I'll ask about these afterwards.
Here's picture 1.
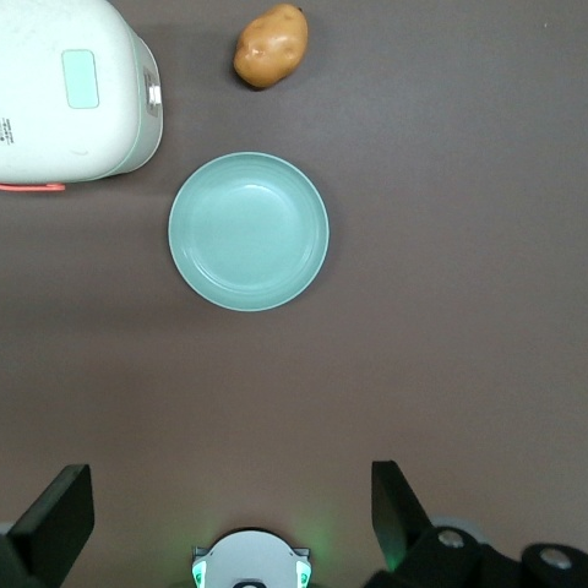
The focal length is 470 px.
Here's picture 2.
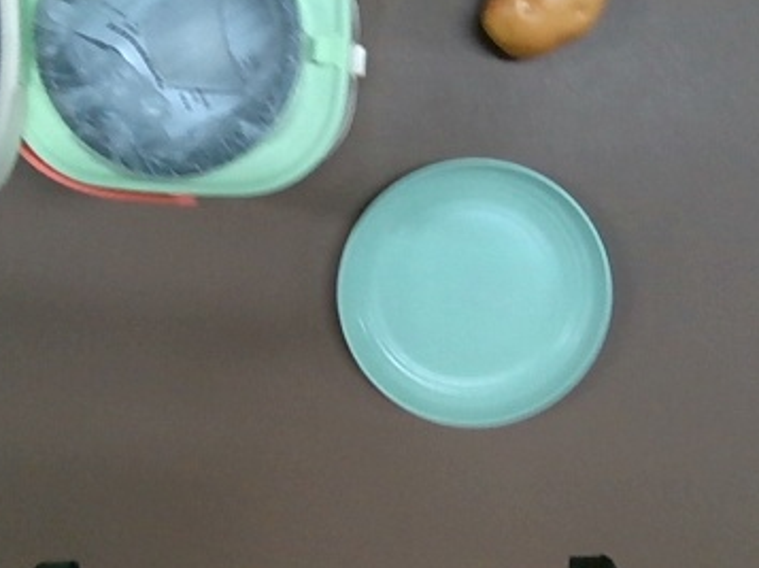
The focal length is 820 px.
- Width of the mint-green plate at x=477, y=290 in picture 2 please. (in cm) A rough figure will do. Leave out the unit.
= 20
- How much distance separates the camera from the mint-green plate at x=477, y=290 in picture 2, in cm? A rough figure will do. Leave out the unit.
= 61
